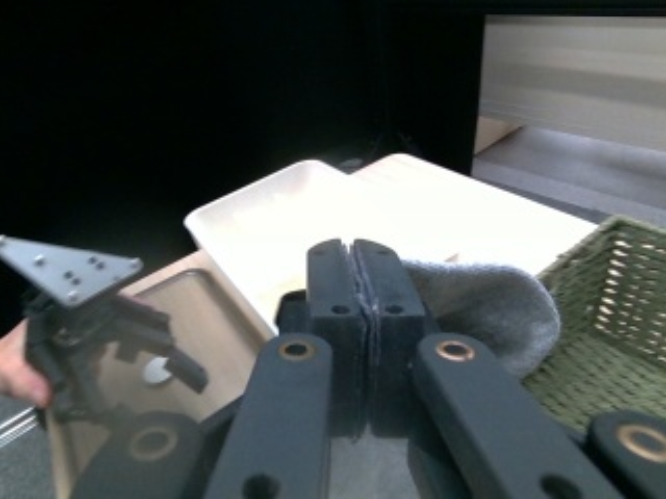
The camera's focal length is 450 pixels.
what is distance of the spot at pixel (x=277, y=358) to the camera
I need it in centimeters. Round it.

7

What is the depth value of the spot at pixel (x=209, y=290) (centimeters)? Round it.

55

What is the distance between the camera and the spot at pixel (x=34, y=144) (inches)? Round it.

42

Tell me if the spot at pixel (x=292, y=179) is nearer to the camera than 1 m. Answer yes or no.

yes

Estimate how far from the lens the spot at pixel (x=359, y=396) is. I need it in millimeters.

83

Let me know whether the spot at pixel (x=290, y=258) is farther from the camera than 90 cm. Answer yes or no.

no

